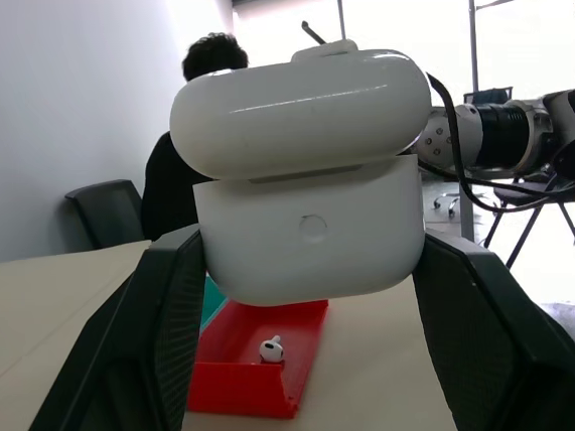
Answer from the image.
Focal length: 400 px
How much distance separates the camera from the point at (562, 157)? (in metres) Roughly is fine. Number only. 0.33
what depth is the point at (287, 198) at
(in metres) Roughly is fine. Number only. 0.09
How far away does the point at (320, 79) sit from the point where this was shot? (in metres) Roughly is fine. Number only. 0.08
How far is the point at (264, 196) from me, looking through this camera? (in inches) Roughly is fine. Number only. 3
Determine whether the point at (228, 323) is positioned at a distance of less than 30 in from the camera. Yes.
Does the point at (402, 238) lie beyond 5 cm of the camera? Yes.
